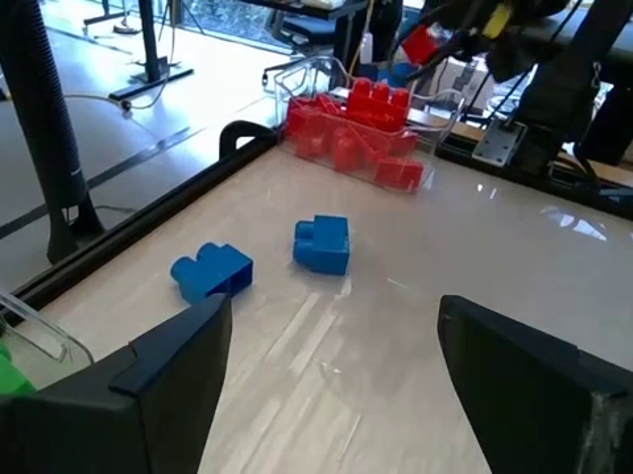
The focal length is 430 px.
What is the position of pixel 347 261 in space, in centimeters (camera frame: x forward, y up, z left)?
(45.4, -2.6, -3.2)

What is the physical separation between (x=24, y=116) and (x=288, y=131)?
1.022 m

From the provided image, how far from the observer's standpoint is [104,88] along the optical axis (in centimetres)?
282.8

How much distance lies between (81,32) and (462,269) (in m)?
4.225

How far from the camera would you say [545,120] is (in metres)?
0.621

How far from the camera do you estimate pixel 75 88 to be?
109.31 inches

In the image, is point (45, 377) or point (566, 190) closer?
point (45, 377)

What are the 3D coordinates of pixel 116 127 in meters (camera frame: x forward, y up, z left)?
(2.436, 0.649, 1.179)

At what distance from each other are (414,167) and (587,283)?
0.248m

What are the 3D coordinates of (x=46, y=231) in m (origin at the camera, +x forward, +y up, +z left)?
(1.664, 0.024, 1.104)

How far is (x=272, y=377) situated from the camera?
36.2 cm

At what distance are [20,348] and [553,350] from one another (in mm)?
410

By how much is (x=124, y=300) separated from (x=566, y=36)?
25.03 inches

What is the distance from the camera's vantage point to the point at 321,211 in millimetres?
556

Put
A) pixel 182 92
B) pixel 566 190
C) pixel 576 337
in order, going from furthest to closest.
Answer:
pixel 182 92 > pixel 566 190 > pixel 576 337

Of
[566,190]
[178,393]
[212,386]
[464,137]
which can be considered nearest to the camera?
[178,393]

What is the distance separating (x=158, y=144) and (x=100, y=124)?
428 millimetres

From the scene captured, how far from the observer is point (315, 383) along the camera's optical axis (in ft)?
1.188

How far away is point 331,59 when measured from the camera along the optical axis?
2.388 feet

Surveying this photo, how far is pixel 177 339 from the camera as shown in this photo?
76 millimetres

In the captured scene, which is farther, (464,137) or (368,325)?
(464,137)

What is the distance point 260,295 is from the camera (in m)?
0.430

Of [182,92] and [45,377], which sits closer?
[45,377]
